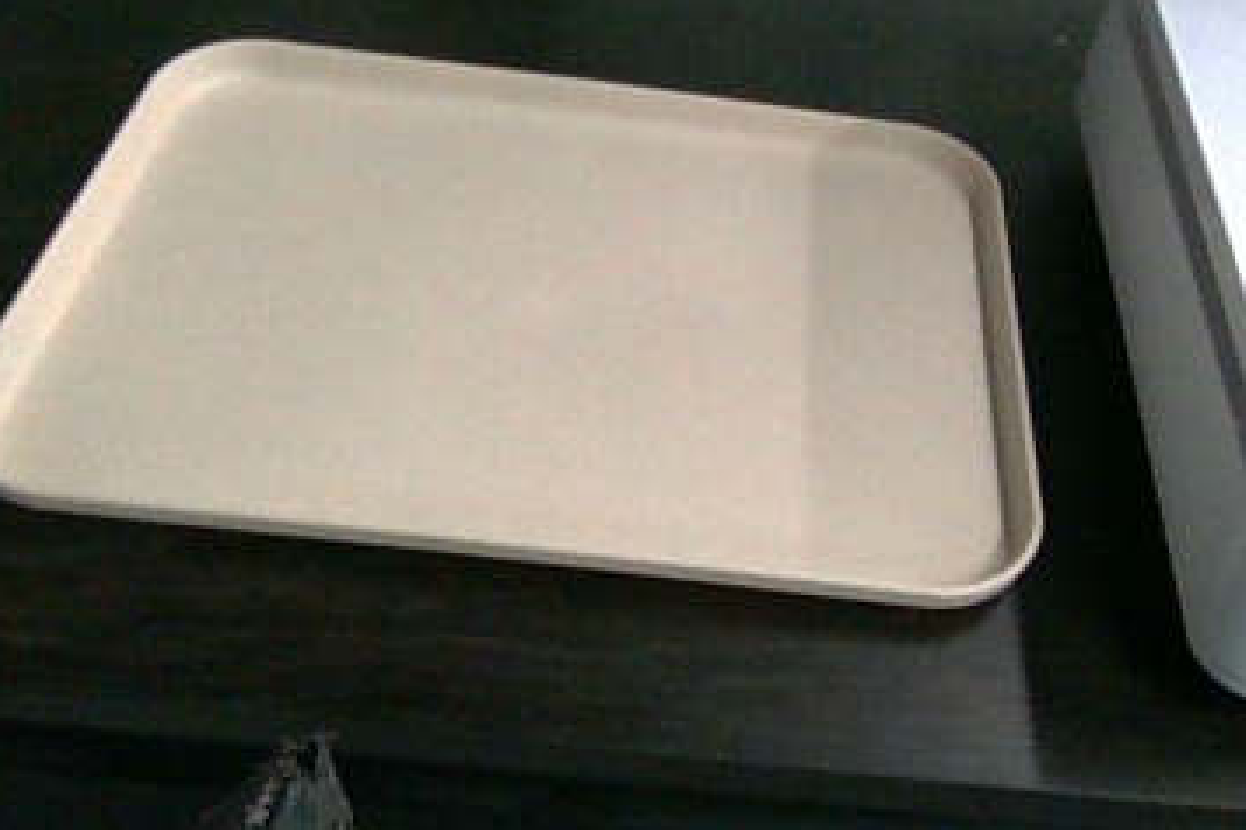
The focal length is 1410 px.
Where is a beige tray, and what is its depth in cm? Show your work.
Location: (351, 292)
Opposite edges: (39, 262), (1020, 372)
Size in pixels = √((1020 − 39)² + (372 − 262)²) = 987 px
Actual size ≈ 30.2 cm
Distance from the camera = focal length × actual size ÷ size in pixels = 1410 × 30.2 ÷ 987 = 43.1 cm
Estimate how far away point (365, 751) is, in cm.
34.6
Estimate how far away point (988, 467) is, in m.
0.426
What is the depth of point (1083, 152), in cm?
55.4
